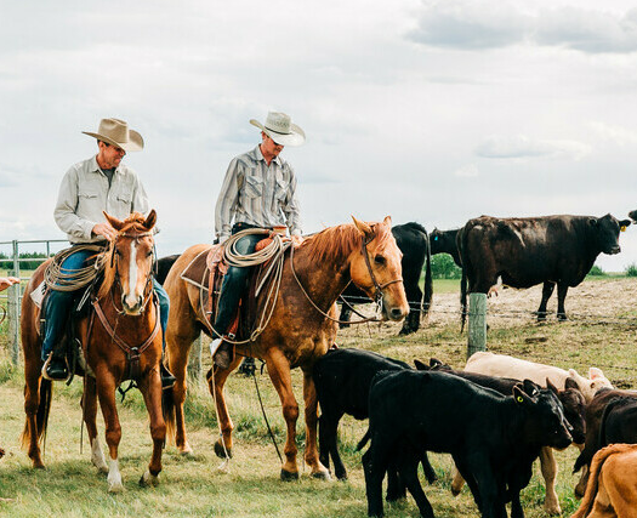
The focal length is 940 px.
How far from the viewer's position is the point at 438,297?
899 inches

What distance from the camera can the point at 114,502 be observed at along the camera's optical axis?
23.8ft

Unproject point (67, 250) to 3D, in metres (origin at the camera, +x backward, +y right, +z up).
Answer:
(-8.46, -2.24, 0.08)

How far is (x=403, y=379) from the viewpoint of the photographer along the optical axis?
704 centimetres

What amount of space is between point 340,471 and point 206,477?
47.3 inches

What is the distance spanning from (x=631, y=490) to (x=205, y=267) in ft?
17.8

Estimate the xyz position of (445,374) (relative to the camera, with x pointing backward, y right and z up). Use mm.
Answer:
(-6941, 944, -854)

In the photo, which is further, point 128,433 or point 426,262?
point 426,262

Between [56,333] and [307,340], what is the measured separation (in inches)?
85.2

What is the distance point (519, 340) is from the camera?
51.1ft

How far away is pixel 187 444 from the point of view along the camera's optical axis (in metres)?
9.48

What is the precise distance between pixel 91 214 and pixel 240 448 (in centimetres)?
297

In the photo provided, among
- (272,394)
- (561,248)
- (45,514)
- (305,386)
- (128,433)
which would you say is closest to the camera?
(45,514)

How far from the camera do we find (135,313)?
7.29 metres

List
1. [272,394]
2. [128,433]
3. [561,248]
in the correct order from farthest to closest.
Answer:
[561,248] > [272,394] > [128,433]

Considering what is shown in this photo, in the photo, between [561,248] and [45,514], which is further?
[561,248]

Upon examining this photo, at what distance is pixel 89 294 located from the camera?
804 cm

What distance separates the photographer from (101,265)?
7.98 metres

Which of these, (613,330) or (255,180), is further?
(613,330)

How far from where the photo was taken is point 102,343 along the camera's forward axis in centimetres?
784

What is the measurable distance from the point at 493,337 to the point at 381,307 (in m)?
8.46

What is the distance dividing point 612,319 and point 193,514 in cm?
1117

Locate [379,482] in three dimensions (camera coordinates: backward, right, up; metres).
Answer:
(-6.96, 0.45, -1.66)
